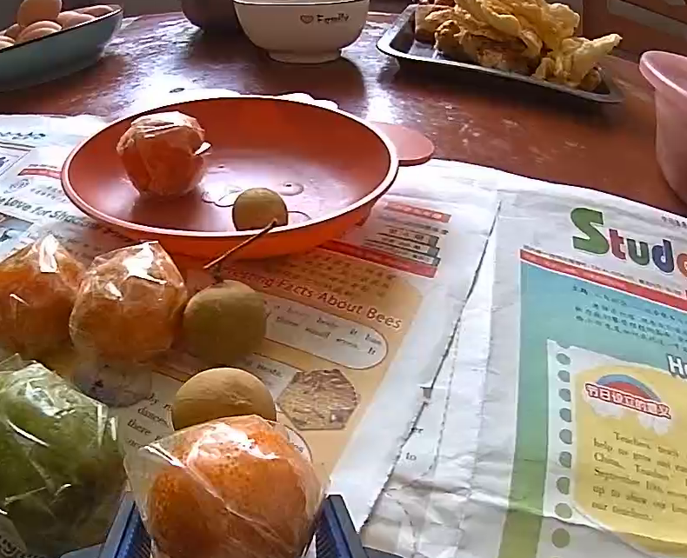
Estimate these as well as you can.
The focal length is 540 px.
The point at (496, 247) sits 22 cm from the camera.
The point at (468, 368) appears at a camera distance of 17 cm.
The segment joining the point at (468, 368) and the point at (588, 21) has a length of 104 cm.
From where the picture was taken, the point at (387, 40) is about 43 cm away.
